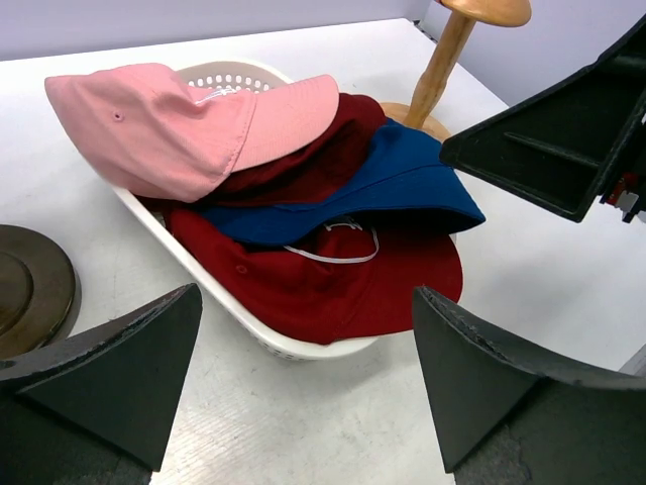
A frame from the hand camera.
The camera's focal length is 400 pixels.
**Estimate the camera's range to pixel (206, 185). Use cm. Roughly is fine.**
32 cm

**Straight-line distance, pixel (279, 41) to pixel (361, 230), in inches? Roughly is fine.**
19 in

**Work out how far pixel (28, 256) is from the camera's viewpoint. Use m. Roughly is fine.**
0.34 m

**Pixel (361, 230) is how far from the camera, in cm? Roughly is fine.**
33 cm

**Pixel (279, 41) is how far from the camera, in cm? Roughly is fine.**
66 cm

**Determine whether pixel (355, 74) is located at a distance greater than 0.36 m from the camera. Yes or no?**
Yes

